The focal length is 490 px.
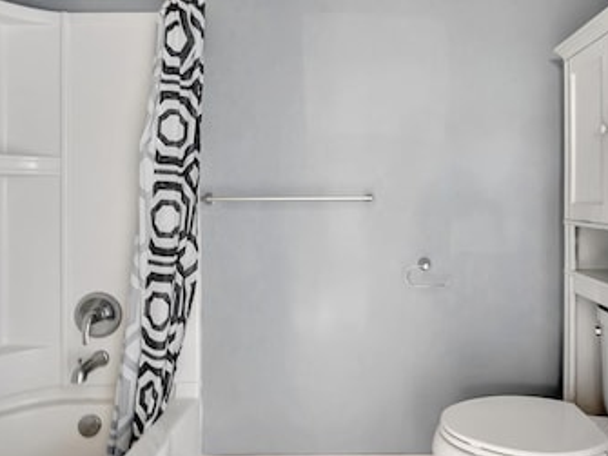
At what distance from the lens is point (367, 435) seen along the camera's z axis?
6.38 feet

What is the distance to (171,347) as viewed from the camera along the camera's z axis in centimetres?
175

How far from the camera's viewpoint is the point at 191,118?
1.72 meters

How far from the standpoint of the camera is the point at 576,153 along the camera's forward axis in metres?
1.55

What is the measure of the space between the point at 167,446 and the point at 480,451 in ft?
3.19

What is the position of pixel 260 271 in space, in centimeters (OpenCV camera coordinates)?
(-15, 16, 194)

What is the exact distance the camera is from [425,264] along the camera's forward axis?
1.82 metres

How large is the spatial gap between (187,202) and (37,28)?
0.92 meters

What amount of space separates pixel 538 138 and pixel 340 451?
1.43 metres

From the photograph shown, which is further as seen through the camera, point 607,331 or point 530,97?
point 530,97

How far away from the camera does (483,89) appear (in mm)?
1760

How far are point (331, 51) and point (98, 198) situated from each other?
1057mm

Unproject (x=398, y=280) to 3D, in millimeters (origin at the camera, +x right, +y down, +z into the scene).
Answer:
(376, 197, 1869)

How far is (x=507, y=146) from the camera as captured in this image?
5.81 feet

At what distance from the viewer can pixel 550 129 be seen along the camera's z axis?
174 centimetres

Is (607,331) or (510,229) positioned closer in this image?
(607,331)

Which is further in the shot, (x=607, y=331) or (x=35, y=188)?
(x=35, y=188)

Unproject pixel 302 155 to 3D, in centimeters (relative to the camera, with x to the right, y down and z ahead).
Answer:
(1, -29, 187)

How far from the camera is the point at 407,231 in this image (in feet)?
6.07

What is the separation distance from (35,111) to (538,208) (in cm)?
196

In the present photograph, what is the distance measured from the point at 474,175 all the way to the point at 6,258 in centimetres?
178
